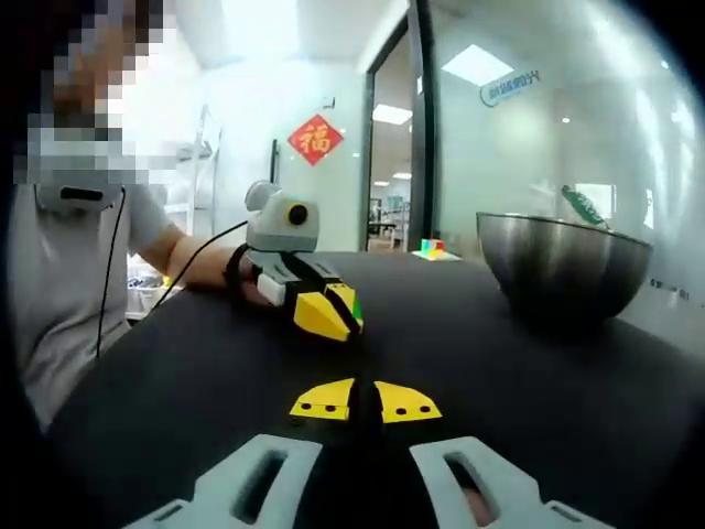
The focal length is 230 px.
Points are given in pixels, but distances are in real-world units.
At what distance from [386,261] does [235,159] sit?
1711mm

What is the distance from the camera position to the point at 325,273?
0.726ft

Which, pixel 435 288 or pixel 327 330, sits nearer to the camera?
pixel 327 330

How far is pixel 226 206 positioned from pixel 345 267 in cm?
165.0

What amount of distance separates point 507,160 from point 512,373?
0.56 metres

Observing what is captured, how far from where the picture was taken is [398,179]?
164.7 cm

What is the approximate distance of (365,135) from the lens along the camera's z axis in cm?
160.1

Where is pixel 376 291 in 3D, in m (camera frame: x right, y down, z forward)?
(0.021, 0.030, 0.335)

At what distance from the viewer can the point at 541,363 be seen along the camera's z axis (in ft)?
0.46

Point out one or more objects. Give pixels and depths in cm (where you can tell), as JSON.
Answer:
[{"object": "blue logo", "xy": [509, 88]}, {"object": "red diamond sign", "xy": [314, 139], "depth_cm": 156.7}]

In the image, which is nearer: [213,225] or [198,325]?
[198,325]

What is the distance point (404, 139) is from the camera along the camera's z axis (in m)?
1.46

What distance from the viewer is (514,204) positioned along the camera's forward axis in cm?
47.5

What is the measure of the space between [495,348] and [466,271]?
34.1cm

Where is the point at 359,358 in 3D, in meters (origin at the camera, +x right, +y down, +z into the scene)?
(-0.002, 0.067, 0.169)

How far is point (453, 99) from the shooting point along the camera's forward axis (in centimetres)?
62.8

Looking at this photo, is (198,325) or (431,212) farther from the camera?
(431,212)

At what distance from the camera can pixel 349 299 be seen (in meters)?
0.18
